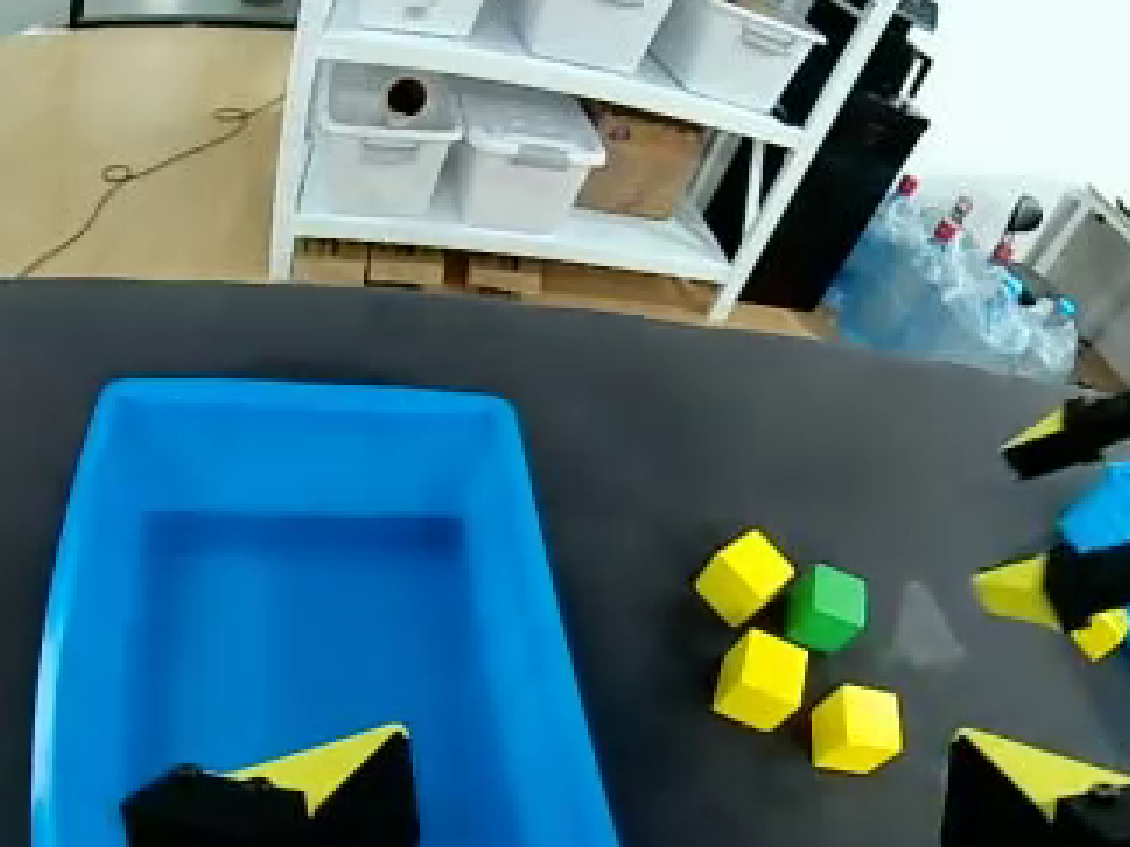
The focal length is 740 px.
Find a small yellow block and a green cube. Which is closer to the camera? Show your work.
Small yellow block: pixel (764, 673), depth ≈ 30.7 cm
Green cube: pixel (827, 614), depth ≈ 34.6 cm
Compare the depths: 30.7 < 34.6
Closer: small yellow block
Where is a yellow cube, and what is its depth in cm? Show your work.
Pixel: (739, 579)
Opposite edges: (711, 607), (771, 547)
Size in the image = √((771 - 711)² + (607 - 547)²) = 85 px
Physical size ≈ 4.0 cm
Depth = focal length × physical size / size in the image = 740 × 4.0 / 85 = 34.8 cm
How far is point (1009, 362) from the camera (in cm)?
176.6
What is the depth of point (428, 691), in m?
0.27
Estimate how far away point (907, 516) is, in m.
0.47
